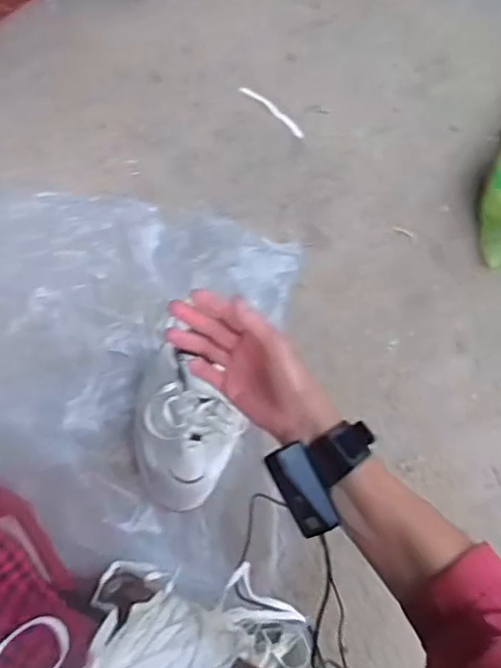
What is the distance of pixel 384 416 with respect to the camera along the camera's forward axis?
0.856 m

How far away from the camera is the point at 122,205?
896 mm

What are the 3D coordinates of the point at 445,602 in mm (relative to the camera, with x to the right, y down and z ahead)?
(135, 187, 424)

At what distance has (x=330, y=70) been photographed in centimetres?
103.6

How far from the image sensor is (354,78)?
1.024 meters

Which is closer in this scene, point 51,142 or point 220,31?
point 51,142

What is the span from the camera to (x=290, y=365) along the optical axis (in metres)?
0.488

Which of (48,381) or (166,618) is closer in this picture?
(166,618)

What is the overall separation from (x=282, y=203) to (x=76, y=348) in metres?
0.430

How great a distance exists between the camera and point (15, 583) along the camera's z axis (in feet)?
1.265

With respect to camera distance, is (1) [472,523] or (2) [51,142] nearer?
(1) [472,523]

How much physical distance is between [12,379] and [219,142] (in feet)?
1.735

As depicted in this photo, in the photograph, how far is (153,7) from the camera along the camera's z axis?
3.477 ft

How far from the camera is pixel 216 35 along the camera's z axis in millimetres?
1051

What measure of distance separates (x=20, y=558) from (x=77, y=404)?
389 millimetres

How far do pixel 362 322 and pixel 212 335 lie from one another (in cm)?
40.7

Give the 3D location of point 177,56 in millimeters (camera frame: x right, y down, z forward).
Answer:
(-134, -505, 1034)

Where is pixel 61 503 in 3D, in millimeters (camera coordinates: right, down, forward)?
(-240, 212, 735)

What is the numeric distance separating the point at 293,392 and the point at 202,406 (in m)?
0.264

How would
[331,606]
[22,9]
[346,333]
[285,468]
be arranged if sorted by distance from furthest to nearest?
[22,9], [346,333], [331,606], [285,468]

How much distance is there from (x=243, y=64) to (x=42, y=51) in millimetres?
360

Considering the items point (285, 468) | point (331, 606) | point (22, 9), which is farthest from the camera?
point (22, 9)

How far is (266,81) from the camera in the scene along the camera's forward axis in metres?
1.042
